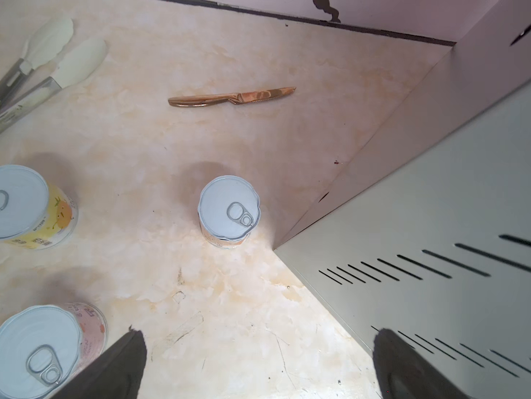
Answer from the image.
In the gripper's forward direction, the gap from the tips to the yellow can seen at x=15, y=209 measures 16.0 cm.
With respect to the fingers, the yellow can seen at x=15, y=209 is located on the left.
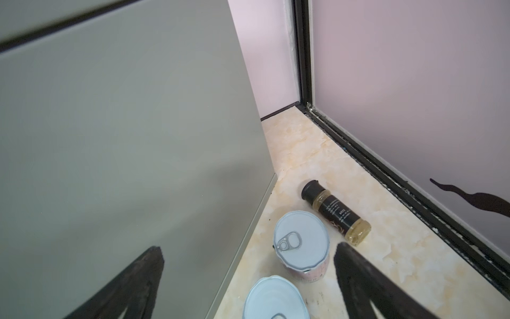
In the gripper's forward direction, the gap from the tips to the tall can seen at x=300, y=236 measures 10.8 cm.
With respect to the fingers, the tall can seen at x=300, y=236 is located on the right.
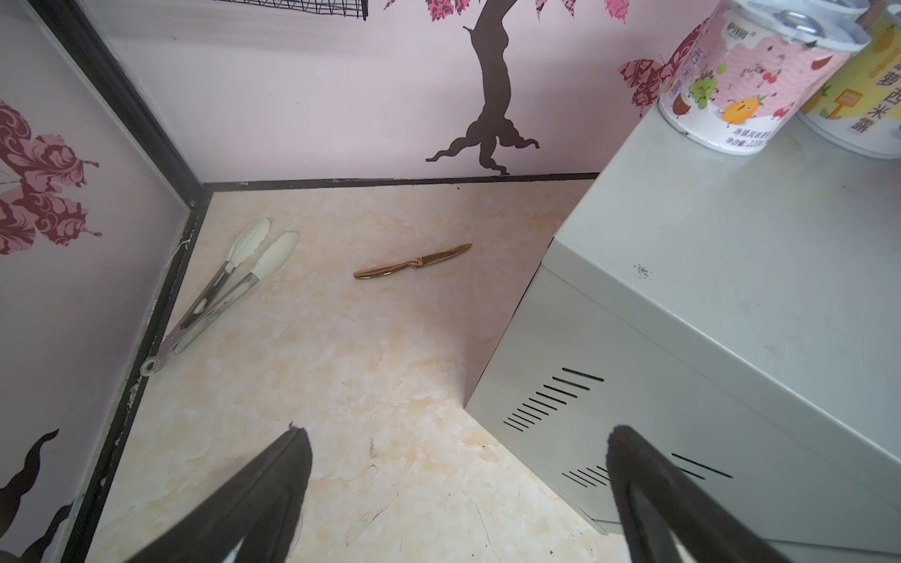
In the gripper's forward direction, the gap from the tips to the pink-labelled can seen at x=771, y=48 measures 13.3 cm.
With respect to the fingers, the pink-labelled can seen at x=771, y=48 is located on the right.
